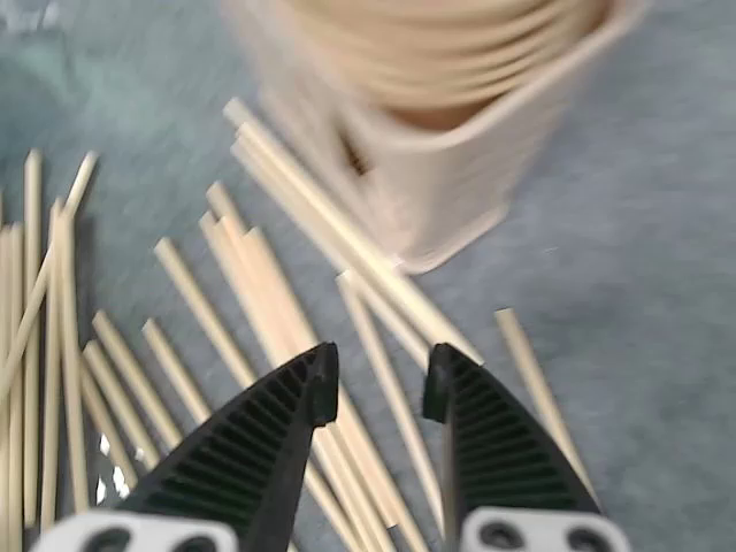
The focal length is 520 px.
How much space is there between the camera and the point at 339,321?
0.867ft

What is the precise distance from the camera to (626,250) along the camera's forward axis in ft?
0.87

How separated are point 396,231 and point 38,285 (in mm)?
190

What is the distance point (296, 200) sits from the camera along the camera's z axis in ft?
0.92

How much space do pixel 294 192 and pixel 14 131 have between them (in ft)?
0.55

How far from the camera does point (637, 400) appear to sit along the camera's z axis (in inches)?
9.88

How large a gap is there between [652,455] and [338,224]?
0.19 m

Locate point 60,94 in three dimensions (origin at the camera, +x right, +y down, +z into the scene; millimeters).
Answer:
(-183, -104, 298)

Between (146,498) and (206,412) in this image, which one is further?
(206,412)

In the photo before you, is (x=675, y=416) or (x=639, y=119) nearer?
(x=675, y=416)

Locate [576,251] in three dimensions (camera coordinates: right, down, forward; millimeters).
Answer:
(101, -13, 267)

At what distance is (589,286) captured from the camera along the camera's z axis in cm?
26.3

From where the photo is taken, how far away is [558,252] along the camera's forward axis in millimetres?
267

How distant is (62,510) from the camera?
25.1cm

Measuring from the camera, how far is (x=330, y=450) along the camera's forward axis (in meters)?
0.25

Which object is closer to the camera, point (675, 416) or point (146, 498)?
point (146, 498)

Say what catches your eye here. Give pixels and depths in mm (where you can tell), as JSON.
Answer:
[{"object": "chopsticks", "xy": [288, 311], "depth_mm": 266}, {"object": "basket", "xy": [460, 184]}]

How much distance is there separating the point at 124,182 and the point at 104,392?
113mm
